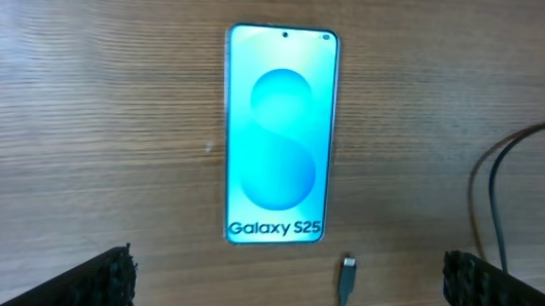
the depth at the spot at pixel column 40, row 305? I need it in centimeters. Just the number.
6.6
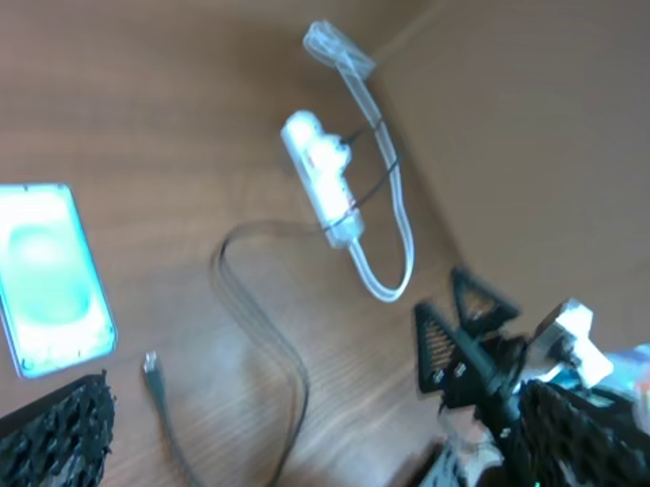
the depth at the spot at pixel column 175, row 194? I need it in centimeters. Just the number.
47.3
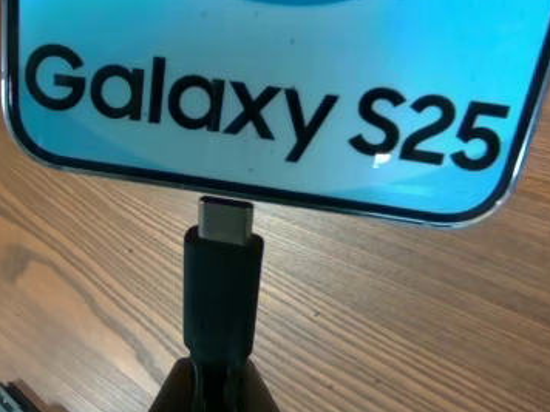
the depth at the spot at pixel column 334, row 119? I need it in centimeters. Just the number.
6.2
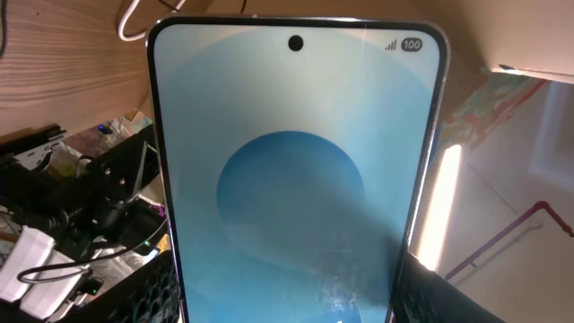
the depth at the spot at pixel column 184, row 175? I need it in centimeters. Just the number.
7.9
